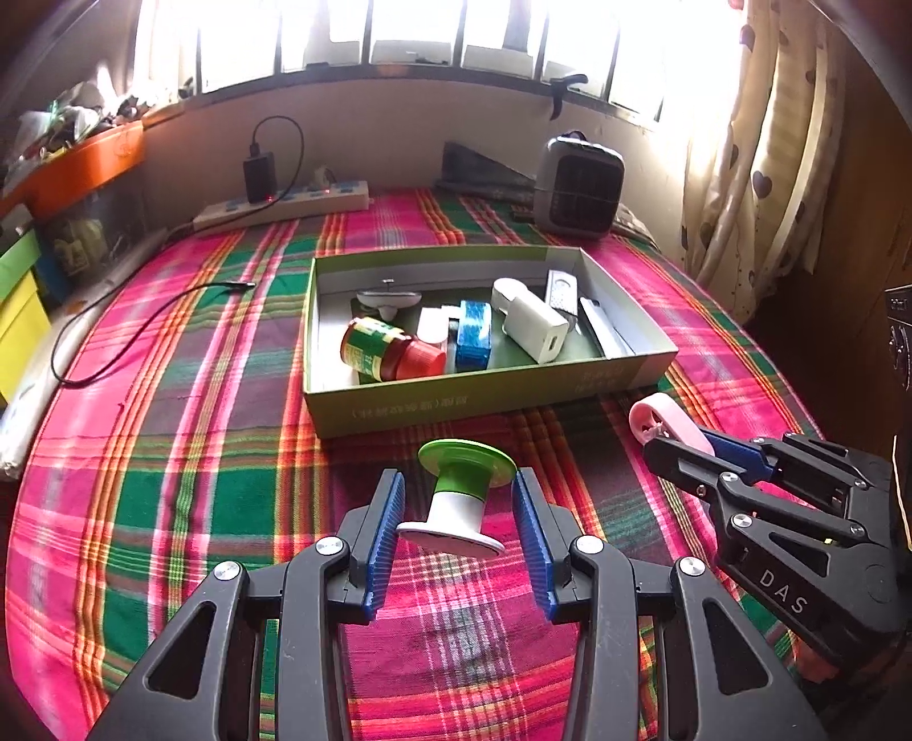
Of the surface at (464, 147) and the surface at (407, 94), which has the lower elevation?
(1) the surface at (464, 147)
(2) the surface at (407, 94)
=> (1)
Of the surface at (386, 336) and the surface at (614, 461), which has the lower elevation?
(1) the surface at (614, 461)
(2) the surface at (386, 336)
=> (1)
